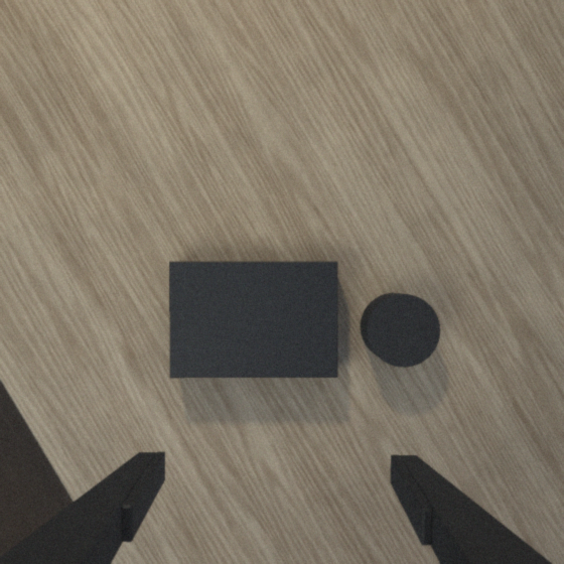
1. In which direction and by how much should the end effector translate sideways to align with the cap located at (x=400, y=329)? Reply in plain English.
About 7.0 cm to the right, I think.
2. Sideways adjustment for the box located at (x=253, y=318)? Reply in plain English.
1.5 cm to the left to line up with the box located at (x=253, y=318).
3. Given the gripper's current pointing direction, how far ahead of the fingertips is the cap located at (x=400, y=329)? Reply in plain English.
The cap located at (x=400, y=329): 11.5 cm.
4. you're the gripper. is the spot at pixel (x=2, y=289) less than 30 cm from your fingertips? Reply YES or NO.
YES.
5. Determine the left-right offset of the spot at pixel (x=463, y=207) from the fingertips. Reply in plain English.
My estimate is 11.6 cm to the right.
